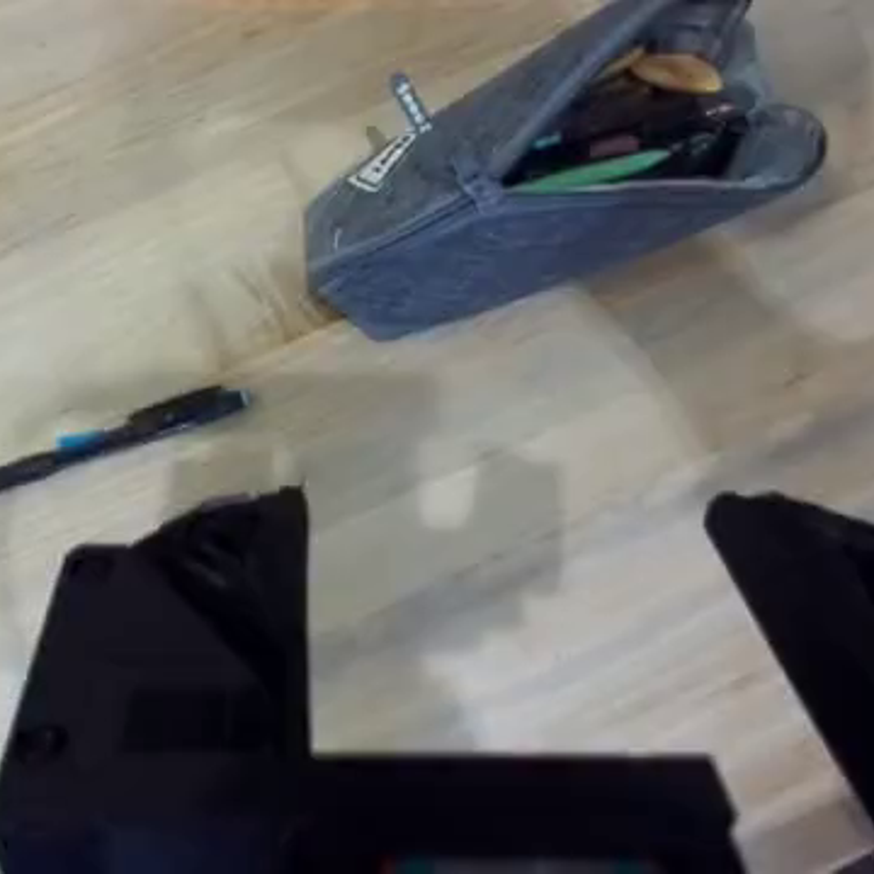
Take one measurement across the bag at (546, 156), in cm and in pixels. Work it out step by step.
True size ~ 22.7 cm
Opposite edges: (307, 241), (763, 81)
Apparent size = sqrt((763 - 307)**2 + (241 - 81)**2) = 483 px
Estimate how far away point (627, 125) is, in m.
0.411
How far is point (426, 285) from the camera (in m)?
0.386
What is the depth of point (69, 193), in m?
0.425
